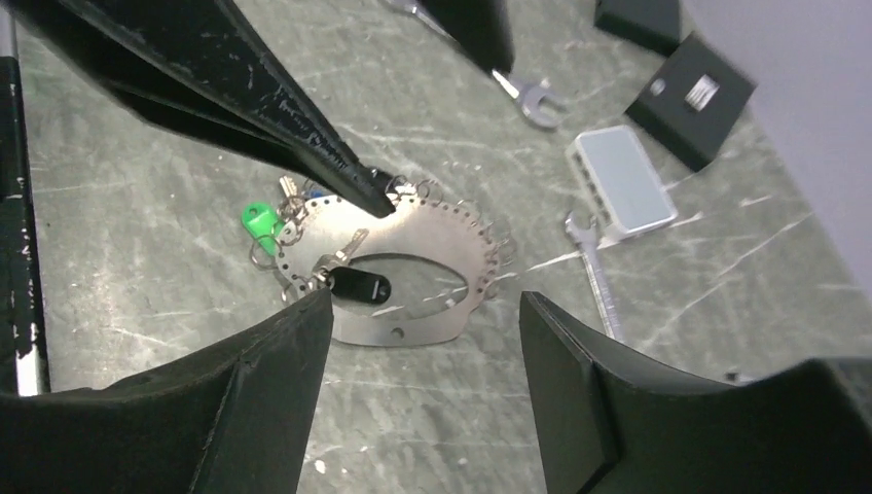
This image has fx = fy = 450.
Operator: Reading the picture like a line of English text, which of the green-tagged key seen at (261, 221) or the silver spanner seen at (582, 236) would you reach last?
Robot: The silver spanner.
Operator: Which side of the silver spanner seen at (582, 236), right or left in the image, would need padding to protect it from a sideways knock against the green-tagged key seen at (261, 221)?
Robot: Left.
